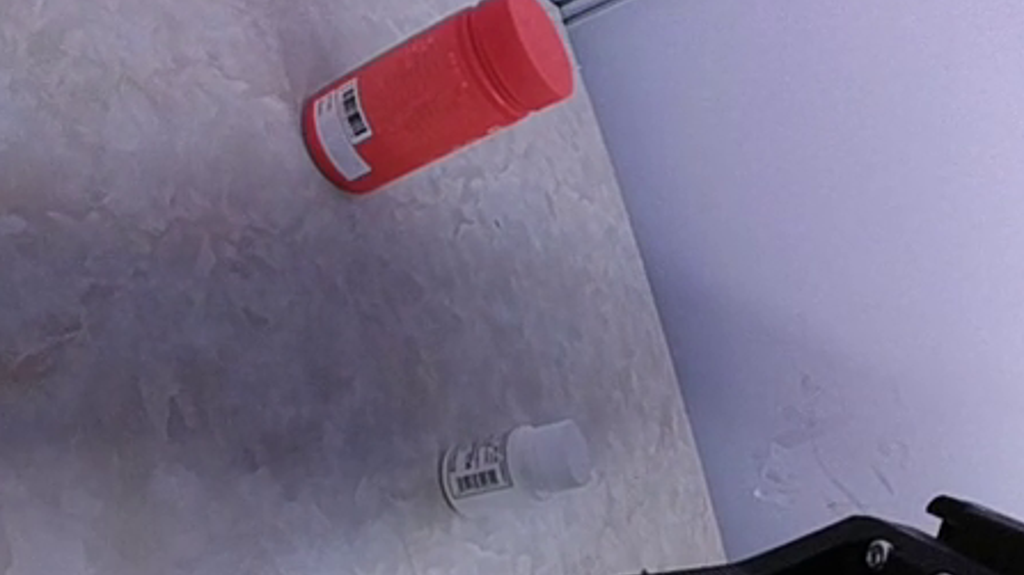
5.4 centimeters: is the small white bottle at (514, 468) wider than that?
Options: Yes | No
No

Which of the red bottle at (489, 67) or the small white bottle at (514, 468) is the shorter distance from the camera?
Options: the small white bottle | the red bottle
the red bottle

Okay, and how long is the small white bottle at (514, 468)?
Options: 6.5 centimeters | 12.3 centimeters
6.5 centimeters

Roughly how far is the red bottle at (489, 67) from the small white bottle at (514, 468) in the actual scene?
Options: 8.4 centimeters | 30.9 centimeters | 59.2 centimeters | 16.1 centimeters
16.1 centimeters

